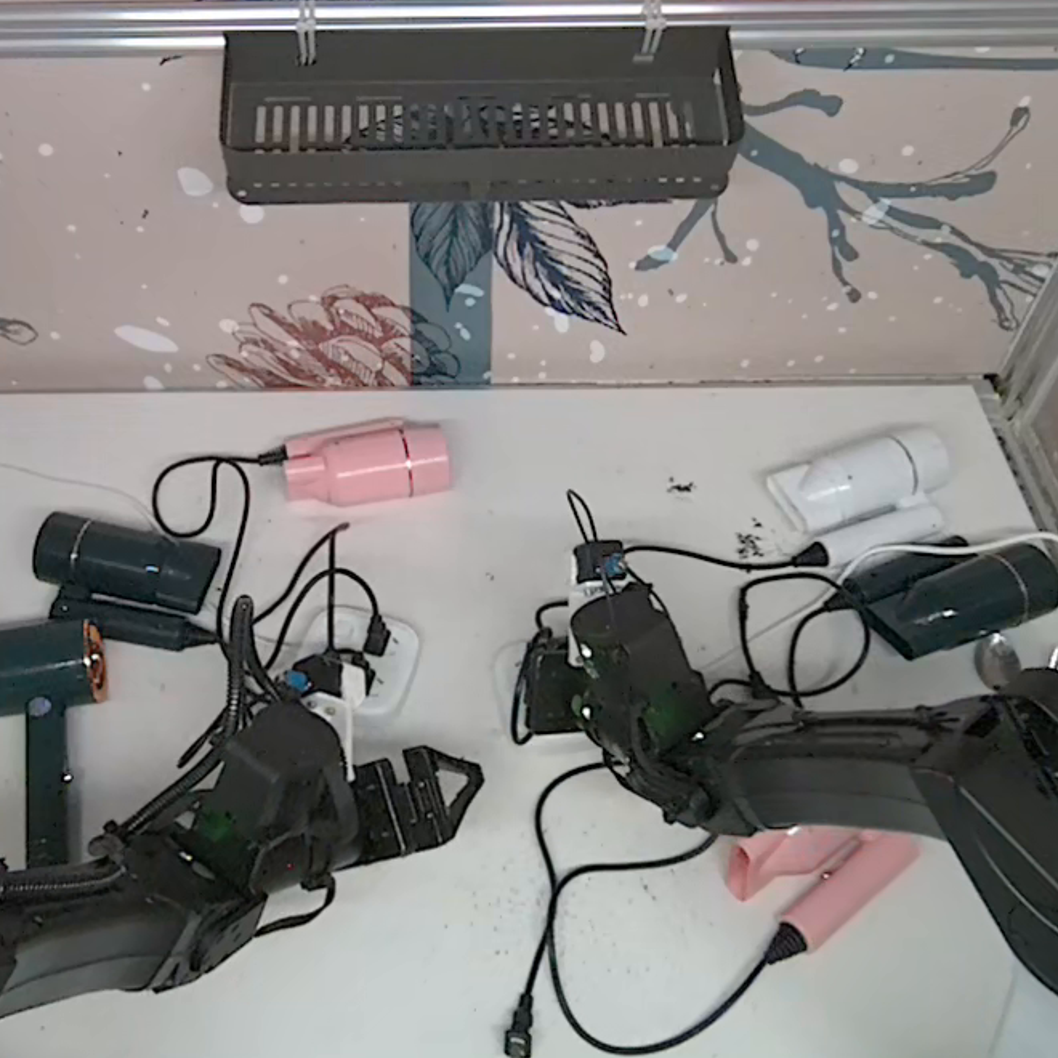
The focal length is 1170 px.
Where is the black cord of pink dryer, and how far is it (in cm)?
(268, 459), 114.4 cm
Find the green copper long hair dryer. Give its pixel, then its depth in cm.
(39, 670), 94.4 cm
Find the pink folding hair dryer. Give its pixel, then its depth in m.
(371, 460), 1.098 m
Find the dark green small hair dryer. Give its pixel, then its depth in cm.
(141, 590), 103.6 cm
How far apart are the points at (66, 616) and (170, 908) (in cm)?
45.4
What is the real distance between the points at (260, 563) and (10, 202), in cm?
41.4
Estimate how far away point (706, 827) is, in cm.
73.2
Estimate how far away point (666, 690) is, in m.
0.760
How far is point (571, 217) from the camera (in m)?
1.127
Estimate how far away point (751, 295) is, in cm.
119.3
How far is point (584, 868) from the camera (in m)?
0.897
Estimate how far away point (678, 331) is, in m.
1.230
